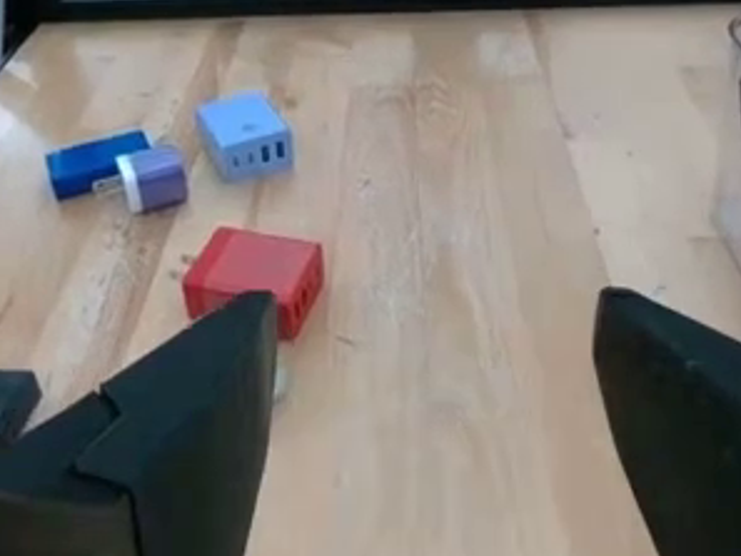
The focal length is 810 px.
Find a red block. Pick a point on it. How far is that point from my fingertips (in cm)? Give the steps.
Where the fingertips would meet: at (436, 318), depth ≈ 10.9 cm
Red block: at (248, 263), depth ≈ 38.6 cm
Ahead = object depth − fingertip depth = 38.6 − 10.9 = 27.7 cm
Right of the fingertips ≈ -6.3 cm
Down from the fingertips ≈ 2.1 cm
Total distance = √(ahead² + right² + down²) = √(27.7² + (-6.3)² + 2.1²) = 28.5 cm
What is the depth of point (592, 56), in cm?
60.3
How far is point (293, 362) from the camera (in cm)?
36.8
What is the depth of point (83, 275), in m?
0.43
